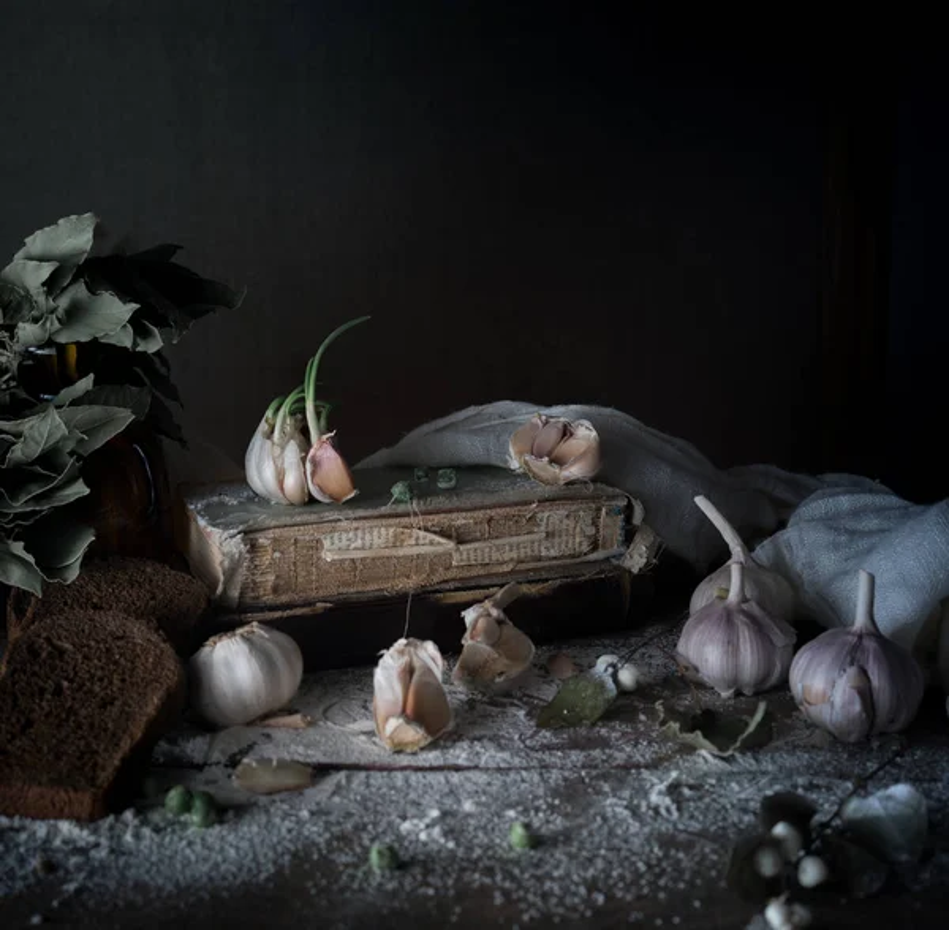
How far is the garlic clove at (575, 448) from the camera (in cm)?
82.9
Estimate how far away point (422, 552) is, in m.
0.813
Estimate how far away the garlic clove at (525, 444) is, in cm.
84.2
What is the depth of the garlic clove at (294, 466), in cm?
79.9
